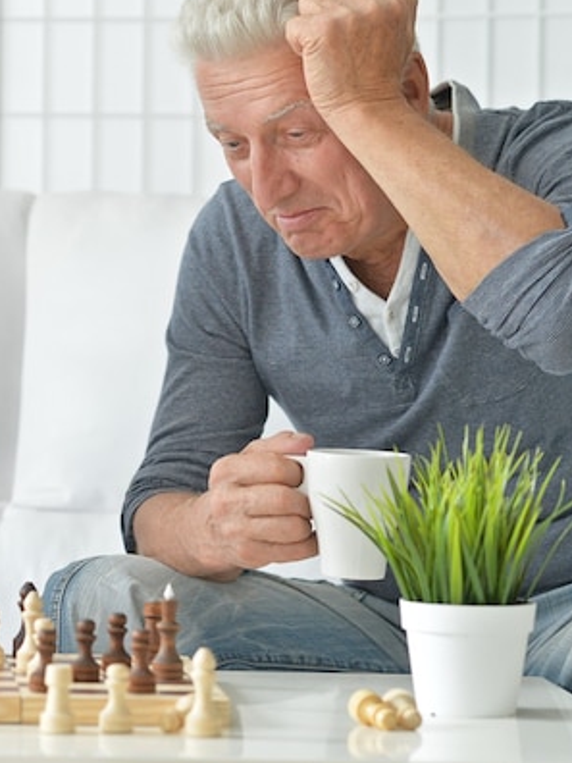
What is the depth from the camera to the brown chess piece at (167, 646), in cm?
219.2
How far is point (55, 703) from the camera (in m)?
2.06
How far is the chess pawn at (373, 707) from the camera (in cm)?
209.1
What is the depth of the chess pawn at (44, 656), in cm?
217.7
